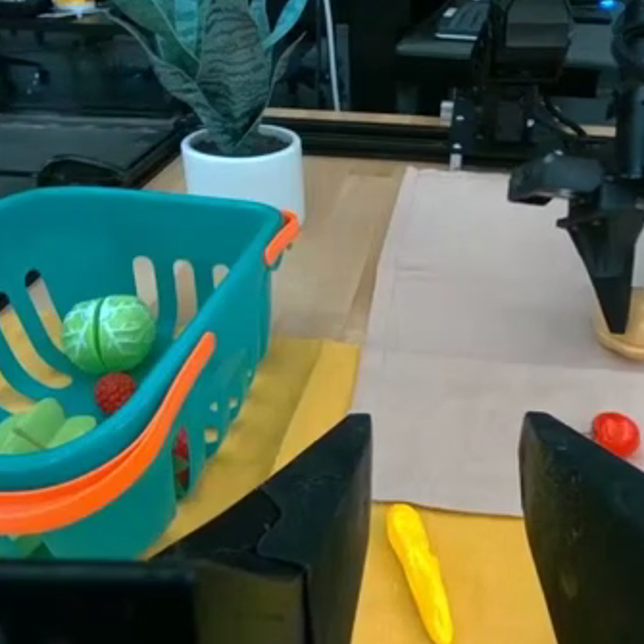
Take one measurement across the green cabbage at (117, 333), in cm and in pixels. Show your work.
Physical span ≈ 5.0 cm
Opposite edges: (63, 340), (156, 329)
Apparent span = √((156 - 63)² + (340 - 329)²) = 94 px
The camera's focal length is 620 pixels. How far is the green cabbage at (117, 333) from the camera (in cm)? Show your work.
Distance from the camera = focal length × physical span / apparent span = 620 × 5.0 / 94 = 33.0 cm
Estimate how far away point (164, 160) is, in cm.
65.8
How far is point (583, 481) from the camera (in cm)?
7.6
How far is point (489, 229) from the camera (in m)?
0.547
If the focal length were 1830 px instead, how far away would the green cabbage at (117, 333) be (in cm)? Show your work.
Distance from the camera = focal length × physical span / apparent span = 1830 × 5.0 / 94 = 97.3 cm
